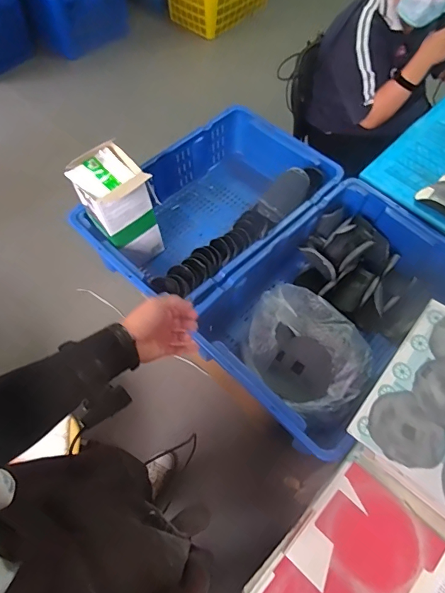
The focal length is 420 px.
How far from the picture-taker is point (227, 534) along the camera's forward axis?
1.55 m

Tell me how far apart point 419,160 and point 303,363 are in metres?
0.75

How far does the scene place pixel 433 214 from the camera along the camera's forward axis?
1.18 m

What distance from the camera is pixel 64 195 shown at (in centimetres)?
226.6

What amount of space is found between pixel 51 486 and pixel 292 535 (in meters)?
0.46

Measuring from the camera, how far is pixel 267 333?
0.97 metres

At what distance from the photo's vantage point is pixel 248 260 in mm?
1064

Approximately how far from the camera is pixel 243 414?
1.61 m

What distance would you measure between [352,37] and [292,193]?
65.4cm

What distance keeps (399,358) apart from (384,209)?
1.545ft

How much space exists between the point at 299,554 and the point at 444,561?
25.6 cm

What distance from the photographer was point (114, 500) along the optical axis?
22.03 inches

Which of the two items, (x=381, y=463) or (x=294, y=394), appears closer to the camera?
(x=381, y=463)

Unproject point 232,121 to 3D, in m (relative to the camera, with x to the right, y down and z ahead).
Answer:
(0.032, -0.574, 1.388)

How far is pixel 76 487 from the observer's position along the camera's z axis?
1.819 feet

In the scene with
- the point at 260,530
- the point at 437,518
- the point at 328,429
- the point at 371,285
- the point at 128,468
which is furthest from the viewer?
the point at 260,530

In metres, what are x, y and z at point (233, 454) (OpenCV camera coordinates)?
(0.040, 0.604, 1.615)

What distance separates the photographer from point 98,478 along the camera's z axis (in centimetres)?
60.1

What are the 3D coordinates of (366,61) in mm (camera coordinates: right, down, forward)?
(462, -754, 1365)

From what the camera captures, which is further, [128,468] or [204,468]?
[204,468]

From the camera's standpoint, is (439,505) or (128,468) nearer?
(128,468)

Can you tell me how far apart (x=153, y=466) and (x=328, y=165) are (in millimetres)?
1151

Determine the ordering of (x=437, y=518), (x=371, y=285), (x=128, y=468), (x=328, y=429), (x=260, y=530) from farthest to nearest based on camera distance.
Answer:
1. (x=260, y=530)
2. (x=371, y=285)
3. (x=328, y=429)
4. (x=437, y=518)
5. (x=128, y=468)
